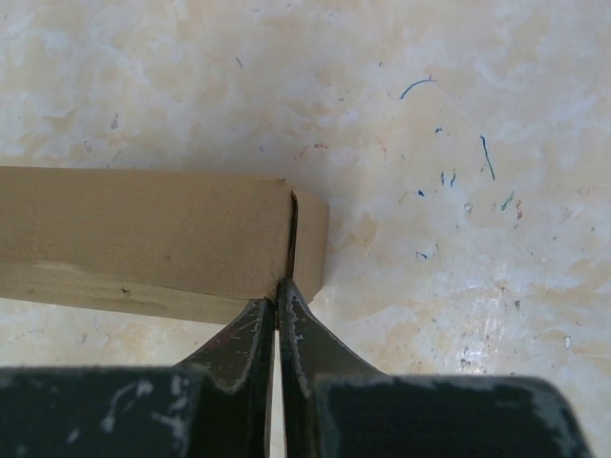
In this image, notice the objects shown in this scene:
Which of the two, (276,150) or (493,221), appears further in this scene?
(276,150)

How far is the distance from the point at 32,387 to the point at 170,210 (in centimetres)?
12.0

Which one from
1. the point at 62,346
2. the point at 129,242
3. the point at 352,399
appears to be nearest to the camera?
the point at 352,399

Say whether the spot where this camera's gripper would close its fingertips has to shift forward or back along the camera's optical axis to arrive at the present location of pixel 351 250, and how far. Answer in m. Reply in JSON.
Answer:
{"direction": "forward", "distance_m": 0.087}

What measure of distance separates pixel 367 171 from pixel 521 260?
9.4 cm

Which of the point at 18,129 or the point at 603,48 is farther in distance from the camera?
the point at 18,129

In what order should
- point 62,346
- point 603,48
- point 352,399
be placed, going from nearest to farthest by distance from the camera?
point 352,399 < point 603,48 < point 62,346

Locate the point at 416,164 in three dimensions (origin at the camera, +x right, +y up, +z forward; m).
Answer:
(0.061, 0.035, 0.229)

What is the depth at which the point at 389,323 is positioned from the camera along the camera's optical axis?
23.1cm

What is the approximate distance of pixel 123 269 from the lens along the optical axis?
0.136 m

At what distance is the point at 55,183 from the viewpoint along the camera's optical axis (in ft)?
0.523

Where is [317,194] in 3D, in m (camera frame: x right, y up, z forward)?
(0.007, 0.020, 0.239)

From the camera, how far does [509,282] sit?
0.723 ft

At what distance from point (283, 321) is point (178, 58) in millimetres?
213

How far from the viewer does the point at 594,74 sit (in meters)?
0.214

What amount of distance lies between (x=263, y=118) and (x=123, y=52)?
0.107 m

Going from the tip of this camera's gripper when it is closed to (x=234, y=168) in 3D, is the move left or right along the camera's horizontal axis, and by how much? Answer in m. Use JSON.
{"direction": "left", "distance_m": 0.033}

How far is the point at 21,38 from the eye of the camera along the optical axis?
0.278 m

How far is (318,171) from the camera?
239mm

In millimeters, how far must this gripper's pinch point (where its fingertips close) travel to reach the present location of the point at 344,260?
93

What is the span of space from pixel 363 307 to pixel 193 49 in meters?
0.188

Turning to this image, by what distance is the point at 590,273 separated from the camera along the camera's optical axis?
0.700 ft

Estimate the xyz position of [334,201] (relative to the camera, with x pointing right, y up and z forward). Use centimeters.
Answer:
(1.6, 1.6, 23.8)

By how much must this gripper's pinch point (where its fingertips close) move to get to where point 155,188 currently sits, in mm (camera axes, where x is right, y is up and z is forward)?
(-47, 37, 4)

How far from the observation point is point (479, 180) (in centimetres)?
22.4

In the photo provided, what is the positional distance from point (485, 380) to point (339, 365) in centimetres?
4.6

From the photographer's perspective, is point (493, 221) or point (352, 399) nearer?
point (352, 399)
